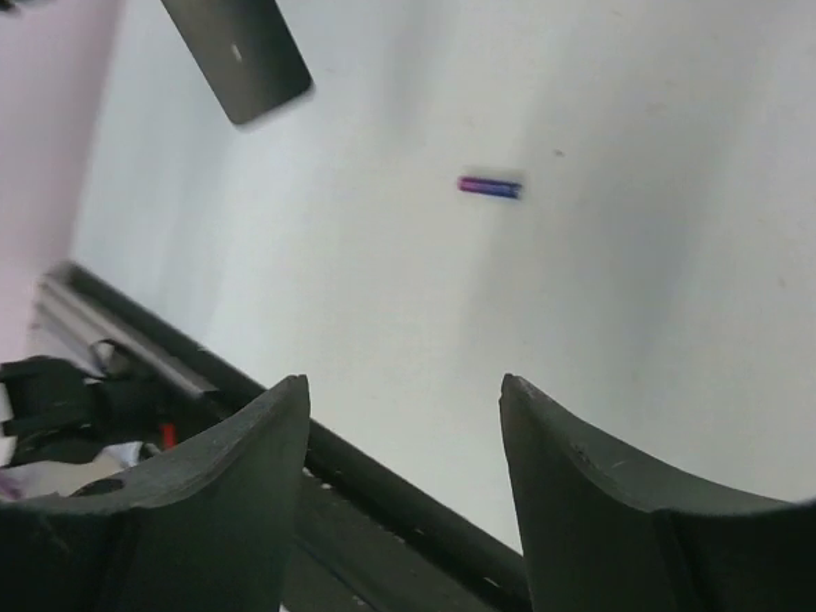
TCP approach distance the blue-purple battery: 22 centimetres.
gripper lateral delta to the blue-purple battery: Right 4 centimetres.
